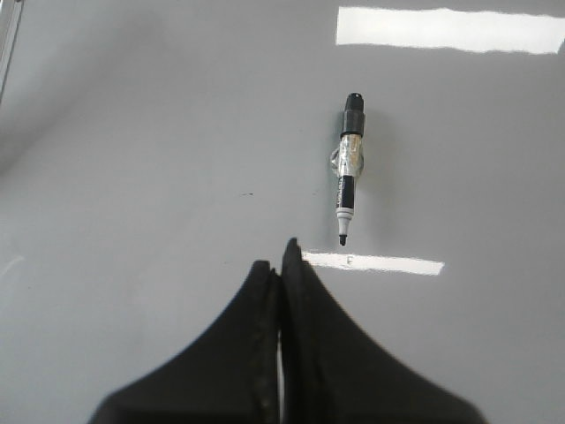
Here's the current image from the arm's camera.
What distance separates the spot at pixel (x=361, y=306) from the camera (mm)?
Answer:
365mm.
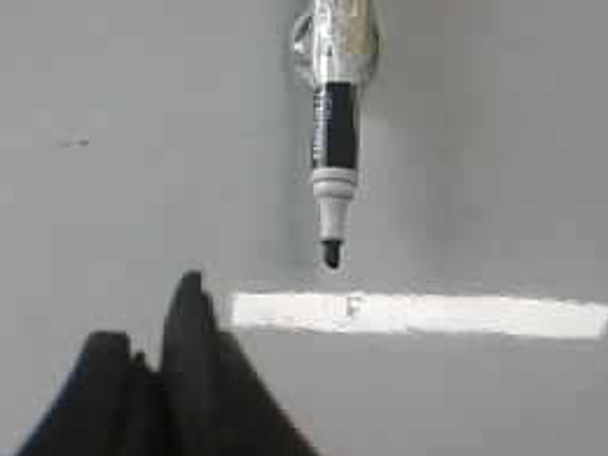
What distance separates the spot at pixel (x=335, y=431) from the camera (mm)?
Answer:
373mm.
